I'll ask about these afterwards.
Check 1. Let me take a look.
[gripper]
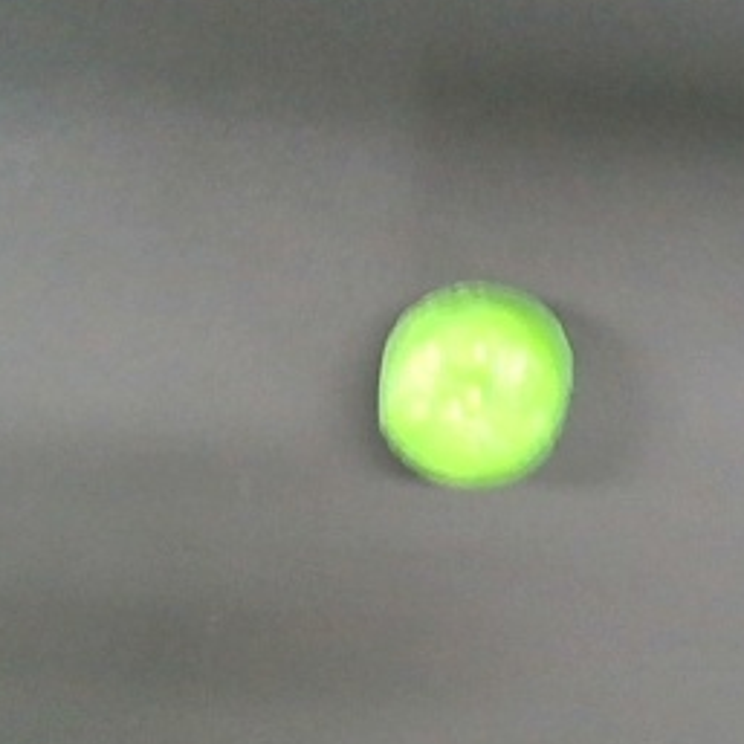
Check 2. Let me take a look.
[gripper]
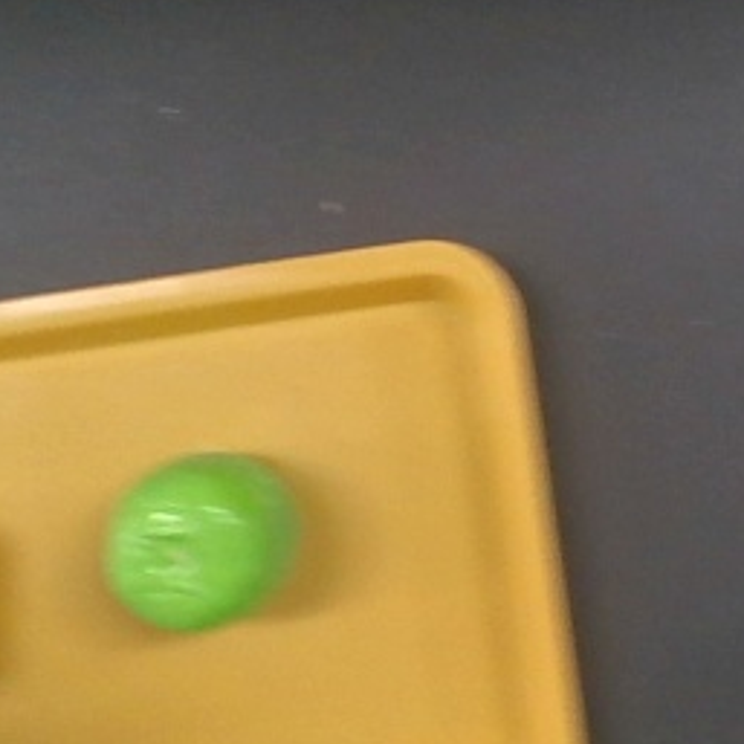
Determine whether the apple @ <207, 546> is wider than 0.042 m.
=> Yes
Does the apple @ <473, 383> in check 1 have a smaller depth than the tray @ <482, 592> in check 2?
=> Yes
